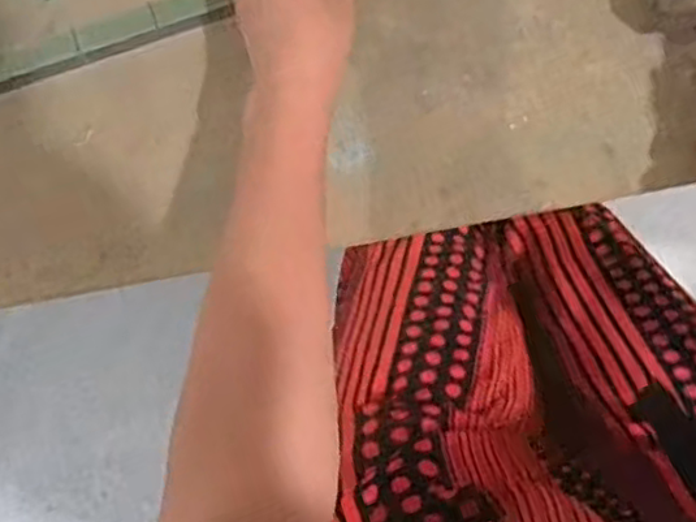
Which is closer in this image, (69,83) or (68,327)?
(69,83)

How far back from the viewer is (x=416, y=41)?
1.483ft

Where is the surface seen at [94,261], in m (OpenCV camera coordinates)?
(-0.141, -0.001, 0.454)

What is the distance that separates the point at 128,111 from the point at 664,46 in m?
0.31

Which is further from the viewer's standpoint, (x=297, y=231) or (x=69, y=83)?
(x=69, y=83)

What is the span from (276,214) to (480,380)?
0.19 meters

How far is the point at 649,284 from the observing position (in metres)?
0.53

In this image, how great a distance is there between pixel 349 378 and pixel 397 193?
128 millimetres

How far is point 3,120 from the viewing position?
0.46 meters

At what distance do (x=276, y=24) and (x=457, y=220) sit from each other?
0.478 feet

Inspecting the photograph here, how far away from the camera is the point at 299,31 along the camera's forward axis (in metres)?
0.37

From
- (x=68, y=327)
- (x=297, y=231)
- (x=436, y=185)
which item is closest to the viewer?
(x=297, y=231)

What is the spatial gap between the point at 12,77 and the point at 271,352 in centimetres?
25.0

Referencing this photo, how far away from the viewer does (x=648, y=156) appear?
0.43 meters

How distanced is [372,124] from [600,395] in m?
0.21

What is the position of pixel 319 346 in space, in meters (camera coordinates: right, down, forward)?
(-0.012, 0.037, 0.352)

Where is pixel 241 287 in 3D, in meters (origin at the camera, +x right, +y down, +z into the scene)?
(-0.046, 0.011, 0.349)

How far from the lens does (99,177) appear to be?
1.500 ft

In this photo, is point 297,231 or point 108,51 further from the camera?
point 108,51

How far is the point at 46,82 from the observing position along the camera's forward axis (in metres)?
0.46

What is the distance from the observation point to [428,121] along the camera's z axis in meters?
0.45

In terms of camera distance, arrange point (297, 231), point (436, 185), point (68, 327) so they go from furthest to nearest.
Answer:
1. point (68, 327)
2. point (436, 185)
3. point (297, 231)

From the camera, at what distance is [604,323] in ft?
1.69
